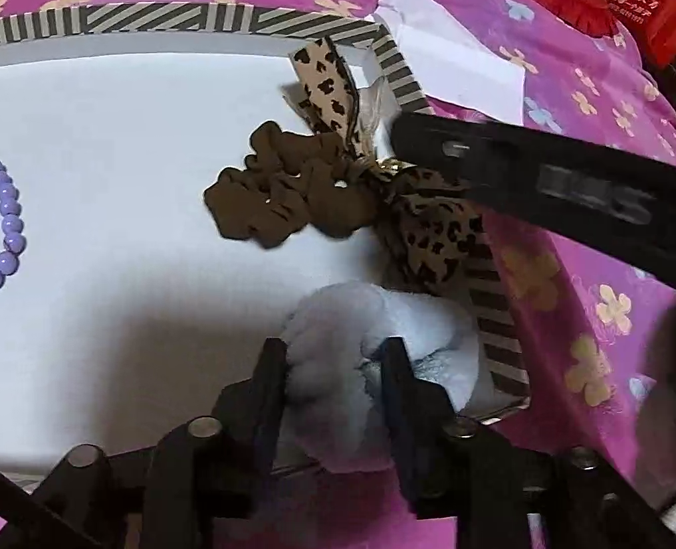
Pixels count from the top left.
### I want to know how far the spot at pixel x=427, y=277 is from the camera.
16.1 centimeters

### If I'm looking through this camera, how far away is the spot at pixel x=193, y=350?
14.8 centimeters

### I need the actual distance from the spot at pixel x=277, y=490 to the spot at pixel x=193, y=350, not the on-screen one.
6.2 centimeters

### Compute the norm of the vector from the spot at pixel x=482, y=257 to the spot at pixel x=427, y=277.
2.8 centimeters

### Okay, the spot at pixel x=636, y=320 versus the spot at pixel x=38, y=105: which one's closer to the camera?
The spot at pixel x=38, y=105

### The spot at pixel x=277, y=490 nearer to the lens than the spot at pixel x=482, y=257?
Yes

